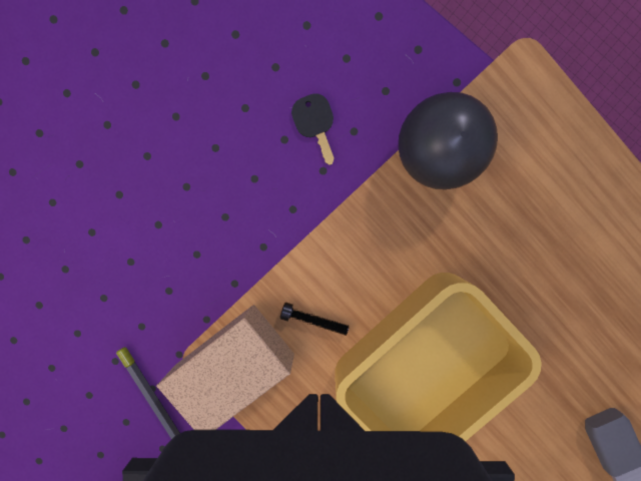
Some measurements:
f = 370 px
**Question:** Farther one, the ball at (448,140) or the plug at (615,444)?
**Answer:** The farther one is the plug.

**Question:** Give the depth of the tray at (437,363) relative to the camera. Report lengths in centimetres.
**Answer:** Maybe 27 centimetres.

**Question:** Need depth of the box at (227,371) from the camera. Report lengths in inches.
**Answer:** Roughly 9 inches.

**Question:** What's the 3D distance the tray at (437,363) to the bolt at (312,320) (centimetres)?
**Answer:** The distance is about 9 centimetres.

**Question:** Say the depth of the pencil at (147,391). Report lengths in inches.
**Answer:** It's about 11 inches away.

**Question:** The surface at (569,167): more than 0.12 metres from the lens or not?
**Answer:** Yes.

